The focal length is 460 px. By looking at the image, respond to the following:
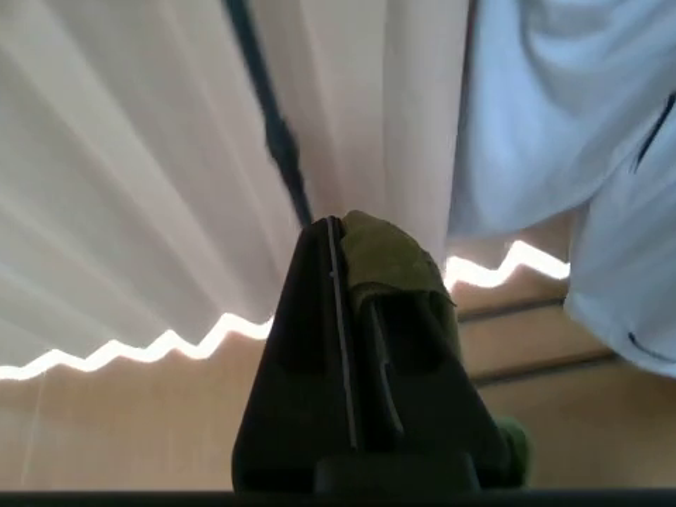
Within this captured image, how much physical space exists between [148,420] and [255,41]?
3.845ft

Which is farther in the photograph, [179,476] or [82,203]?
[179,476]

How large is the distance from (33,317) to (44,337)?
12.6 cm

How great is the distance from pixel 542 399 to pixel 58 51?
113.0cm

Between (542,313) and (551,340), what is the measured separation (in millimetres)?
70

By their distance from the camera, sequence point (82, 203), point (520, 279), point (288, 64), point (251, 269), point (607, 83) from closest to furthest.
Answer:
point (607, 83)
point (288, 64)
point (82, 203)
point (251, 269)
point (520, 279)

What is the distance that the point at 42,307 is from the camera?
1033 millimetres

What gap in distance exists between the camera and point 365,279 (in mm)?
103

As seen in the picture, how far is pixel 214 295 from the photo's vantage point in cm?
117.1

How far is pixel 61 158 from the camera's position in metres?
0.692

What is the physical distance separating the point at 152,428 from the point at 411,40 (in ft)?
3.836

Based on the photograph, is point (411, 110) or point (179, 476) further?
point (179, 476)

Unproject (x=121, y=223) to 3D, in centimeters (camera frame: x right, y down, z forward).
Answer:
(-41.5, -5.8, 85.6)

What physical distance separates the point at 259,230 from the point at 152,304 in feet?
1.076

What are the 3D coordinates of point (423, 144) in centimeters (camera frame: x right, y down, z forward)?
(12.7, -16.8, 72.1)

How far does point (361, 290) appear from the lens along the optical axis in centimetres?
10.3

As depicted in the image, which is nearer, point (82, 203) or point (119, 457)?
point (82, 203)

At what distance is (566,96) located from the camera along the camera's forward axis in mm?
587

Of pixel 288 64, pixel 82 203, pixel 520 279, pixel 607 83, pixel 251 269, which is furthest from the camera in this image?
pixel 520 279

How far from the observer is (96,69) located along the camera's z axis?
53.6 centimetres

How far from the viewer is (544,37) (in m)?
0.539

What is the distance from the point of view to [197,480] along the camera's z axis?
115.4cm

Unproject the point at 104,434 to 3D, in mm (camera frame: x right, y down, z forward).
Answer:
(-661, 511, 1258)
